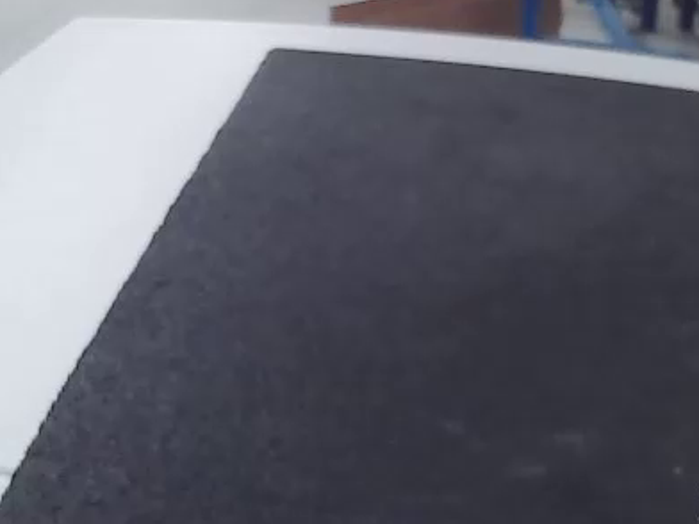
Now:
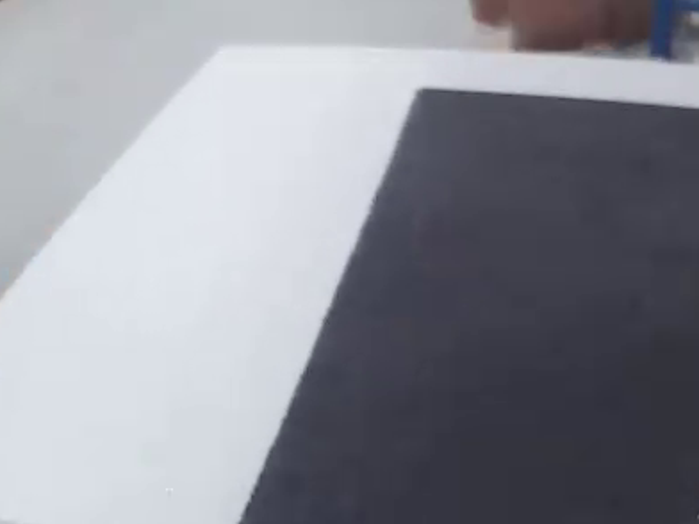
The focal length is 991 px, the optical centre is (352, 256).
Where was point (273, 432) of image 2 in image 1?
[96, 334]
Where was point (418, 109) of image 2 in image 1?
[270, 65]
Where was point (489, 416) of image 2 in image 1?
[337, 320]
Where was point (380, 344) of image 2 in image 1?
[218, 254]
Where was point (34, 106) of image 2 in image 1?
out of view
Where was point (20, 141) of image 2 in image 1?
out of view
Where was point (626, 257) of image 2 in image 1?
[489, 188]
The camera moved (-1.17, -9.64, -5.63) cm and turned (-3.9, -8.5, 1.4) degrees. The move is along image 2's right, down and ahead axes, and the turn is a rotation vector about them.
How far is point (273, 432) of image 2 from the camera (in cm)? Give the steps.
In image 1: (96, 334)
Lens distortion: too large to triangulate
Estimated depth ~ 58.3 cm
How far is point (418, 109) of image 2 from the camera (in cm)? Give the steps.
In image 1: (270, 65)
Lens distortion: small
With the camera's turn undone = (270, 65) rotated by (3.9, 8.5, -1.4) degrees = (412, -5)
Parallax in y = -5 - 109 = -114 px
Pixels from centre = -5 - 256 = -261 px
Depth = (focal length * move down - pixels from centre * move ahead) / parallax = (991 * (-9.64) - (-261) * (-5.63)) / (-114) = (-9553.24 - 1469.43) / (-114) = -11022.67 / (-114) = 96.7 cm
